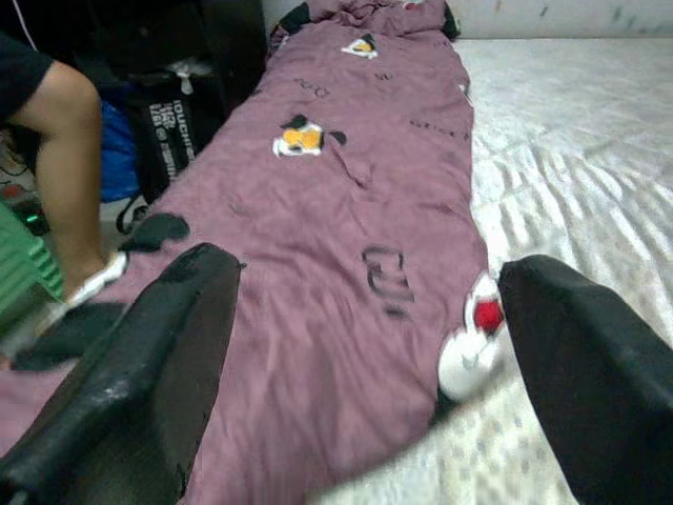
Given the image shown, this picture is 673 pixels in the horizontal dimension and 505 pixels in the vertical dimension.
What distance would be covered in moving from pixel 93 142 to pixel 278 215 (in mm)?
582

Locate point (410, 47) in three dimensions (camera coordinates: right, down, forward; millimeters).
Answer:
(178, -486, 1031)

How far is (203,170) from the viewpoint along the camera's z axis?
64.0 centimetres

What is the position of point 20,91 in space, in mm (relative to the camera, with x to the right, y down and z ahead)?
(-572, -286, 774)

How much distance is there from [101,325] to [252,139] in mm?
427

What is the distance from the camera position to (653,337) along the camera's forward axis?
6.4cm

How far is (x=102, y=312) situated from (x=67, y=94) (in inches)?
24.53

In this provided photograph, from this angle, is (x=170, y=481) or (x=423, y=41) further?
(x=423, y=41)

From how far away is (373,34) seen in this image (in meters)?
1.11

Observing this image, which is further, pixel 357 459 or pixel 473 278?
pixel 473 278

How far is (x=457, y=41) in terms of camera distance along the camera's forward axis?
1.23m

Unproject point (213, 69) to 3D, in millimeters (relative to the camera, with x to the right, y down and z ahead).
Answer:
(-315, -460, 1095)

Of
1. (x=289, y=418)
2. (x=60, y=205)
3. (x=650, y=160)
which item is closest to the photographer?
(x=289, y=418)

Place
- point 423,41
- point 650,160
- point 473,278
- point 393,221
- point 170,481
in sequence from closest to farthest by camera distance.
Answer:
point 170,481 < point 473,278 < point 393,221 < point 650,160 < point 423,41

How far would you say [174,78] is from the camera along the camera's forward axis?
110.9 cm

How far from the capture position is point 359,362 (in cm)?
31.7

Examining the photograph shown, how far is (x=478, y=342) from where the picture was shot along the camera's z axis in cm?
34.0

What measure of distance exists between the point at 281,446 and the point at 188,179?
468 mm

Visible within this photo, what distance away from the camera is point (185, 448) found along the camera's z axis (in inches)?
2.80

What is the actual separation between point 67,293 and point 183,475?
1.08 m

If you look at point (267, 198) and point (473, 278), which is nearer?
point (473, 278)

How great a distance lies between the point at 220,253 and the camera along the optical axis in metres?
0.09

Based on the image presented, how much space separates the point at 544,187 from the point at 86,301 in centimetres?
57.6
